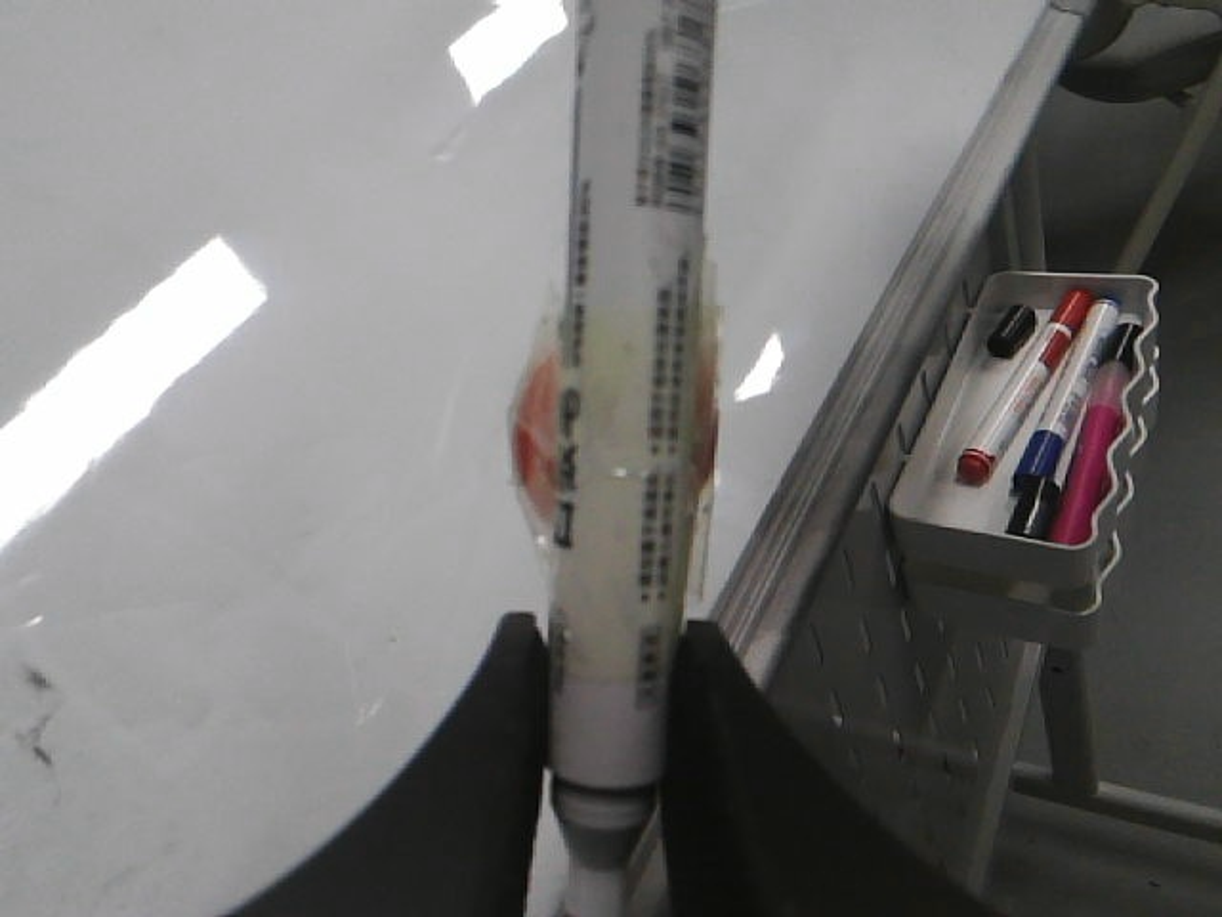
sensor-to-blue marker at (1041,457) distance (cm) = 44
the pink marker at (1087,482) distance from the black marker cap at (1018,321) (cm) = 12
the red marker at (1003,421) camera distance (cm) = 46
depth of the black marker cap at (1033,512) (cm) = 42
